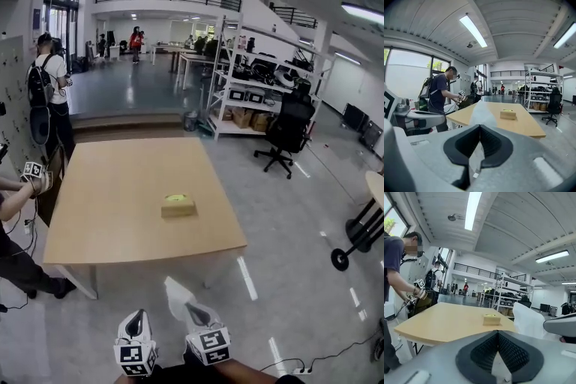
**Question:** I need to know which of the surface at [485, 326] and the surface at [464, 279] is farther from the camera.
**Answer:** Farther: the surface at [464, 279]

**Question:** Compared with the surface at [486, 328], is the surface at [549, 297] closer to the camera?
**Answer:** no

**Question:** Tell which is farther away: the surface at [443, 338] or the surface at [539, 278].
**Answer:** The surface at [539, 278] is further away.

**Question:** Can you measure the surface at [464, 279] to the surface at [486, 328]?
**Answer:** I get 522cm.

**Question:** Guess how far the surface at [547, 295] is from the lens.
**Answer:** It's roughly 400cm from the lens.

